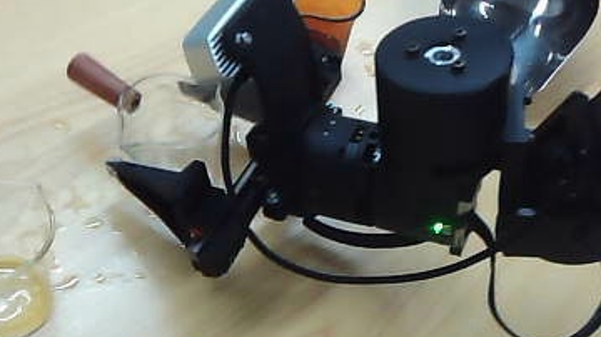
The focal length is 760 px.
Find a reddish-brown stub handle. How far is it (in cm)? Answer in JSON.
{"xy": [87, 70], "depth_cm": 46.0}
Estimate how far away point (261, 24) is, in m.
0.36
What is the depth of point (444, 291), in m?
0.46
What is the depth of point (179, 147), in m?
0.48
